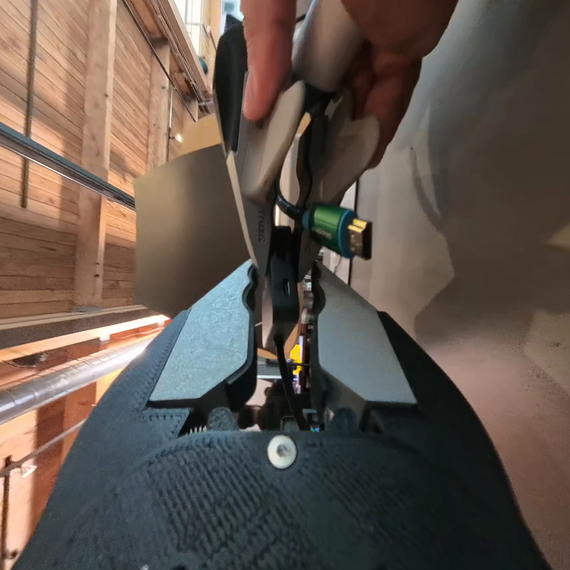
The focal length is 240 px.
(1) Is the spot at (225, 285) nearer to the point the photo was taken from than the spot at (8, 310)?
Solution: Yep
(2) Quick one: depth of the spot at (128, 321), in metres? Tell me briefly.
Solution: About 2.85 m from the camera.
(3) How far off is the spot at (249, 368) from whoever took this picture, in metres? Answer in a sentence.
Solution: I'd say 0.07 m.
(4) Please report how much more distance separates the camera from the spot at (63, 449) than from the spot at (226, 47). I need it in metres. Tell me briefly.
Solution: About 2.68 m.
(5) How far is the spot at (1, 114) from where the picture was taken, in metres? Tell me briefly.
Solution: Somewhere near 2.12 m.
